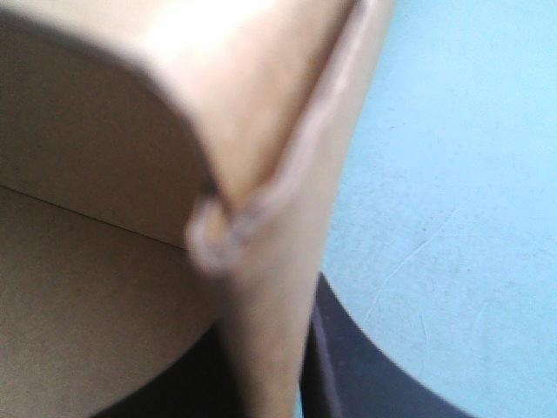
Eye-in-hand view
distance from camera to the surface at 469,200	0.264 meters
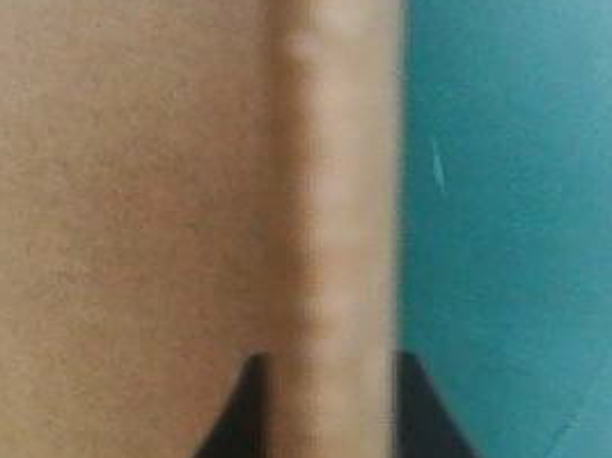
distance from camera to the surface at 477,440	0.220 meters
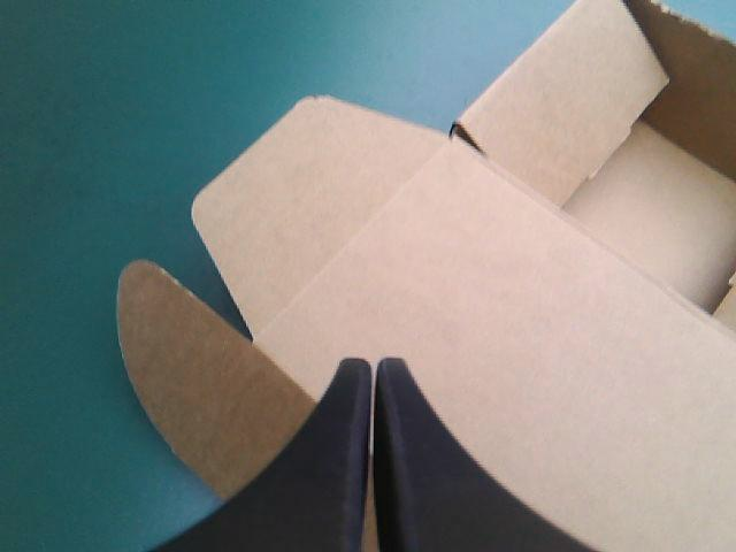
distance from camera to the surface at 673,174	0.485 meters
